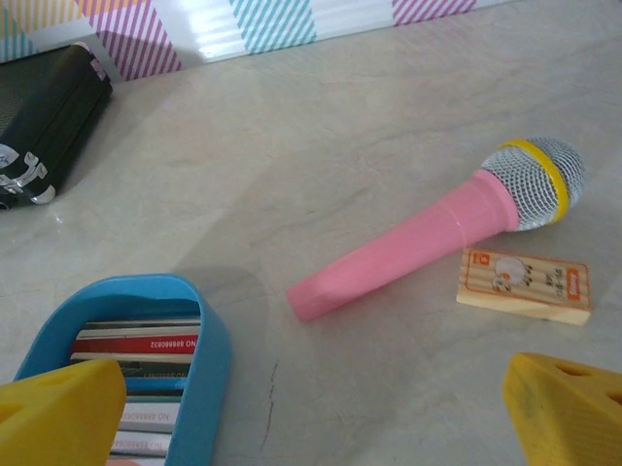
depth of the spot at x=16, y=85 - 38 cm
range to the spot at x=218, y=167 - 33 cm
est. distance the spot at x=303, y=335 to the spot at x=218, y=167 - 18 cm
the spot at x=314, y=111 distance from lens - 36 cm
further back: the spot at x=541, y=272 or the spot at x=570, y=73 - the spot at x=570, y=73
